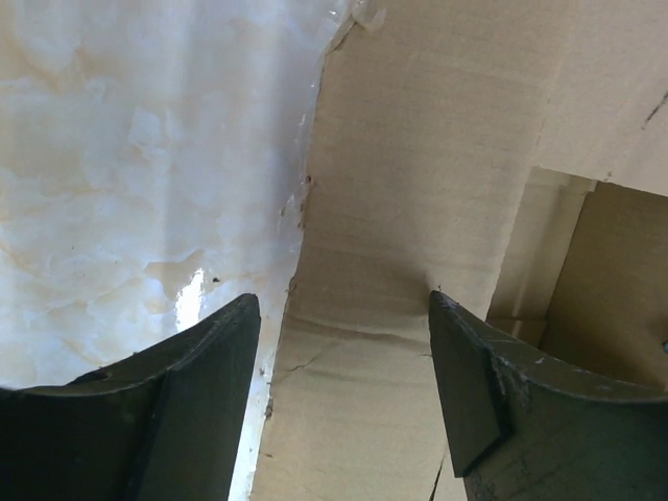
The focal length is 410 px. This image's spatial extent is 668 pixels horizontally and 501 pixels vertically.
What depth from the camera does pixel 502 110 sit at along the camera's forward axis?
5.34 inches

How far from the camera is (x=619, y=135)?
0.572ft

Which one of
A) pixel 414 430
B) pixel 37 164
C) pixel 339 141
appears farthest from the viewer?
pixel 37 164

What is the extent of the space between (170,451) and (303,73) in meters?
0.188

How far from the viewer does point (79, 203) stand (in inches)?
7.69

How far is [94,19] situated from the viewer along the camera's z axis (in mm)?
176

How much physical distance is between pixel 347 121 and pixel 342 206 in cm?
2.8

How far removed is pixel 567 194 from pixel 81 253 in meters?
0.310

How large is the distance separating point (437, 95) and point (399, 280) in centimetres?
6.4

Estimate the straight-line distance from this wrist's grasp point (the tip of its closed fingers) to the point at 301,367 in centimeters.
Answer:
3.0

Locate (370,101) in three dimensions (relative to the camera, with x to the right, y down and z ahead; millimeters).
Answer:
(10, -48, 131)

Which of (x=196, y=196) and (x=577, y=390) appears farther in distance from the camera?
(x=196, y=196)

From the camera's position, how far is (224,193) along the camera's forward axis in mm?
216

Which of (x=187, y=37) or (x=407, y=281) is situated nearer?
(x=407, y=281)

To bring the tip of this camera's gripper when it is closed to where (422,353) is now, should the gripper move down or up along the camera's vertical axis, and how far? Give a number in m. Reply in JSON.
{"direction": "down", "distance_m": 0.020}

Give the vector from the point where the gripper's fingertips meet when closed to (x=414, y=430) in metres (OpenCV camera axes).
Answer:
(0.030, 0.054, 0.015)

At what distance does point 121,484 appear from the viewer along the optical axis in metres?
0.065

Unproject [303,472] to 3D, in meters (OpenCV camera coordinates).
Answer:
(-0.015, 0.092, 0.168)

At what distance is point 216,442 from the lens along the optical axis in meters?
0.101

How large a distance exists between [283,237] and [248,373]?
0.367 feet

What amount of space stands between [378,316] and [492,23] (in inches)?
4.08

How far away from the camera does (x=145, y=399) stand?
66 millimetres

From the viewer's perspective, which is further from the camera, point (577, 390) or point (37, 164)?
point (37, 164)

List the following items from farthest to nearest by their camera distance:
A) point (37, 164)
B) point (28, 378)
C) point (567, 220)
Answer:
1. point (567, 220)
2. point (28, 378)
3. point (37, 164)

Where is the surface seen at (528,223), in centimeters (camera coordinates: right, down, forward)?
(13.4, -1.9, 28.8)

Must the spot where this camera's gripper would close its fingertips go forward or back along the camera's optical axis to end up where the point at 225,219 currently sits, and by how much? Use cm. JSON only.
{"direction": "forward", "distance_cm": 7.1}

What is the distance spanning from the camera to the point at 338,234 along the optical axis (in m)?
0.142
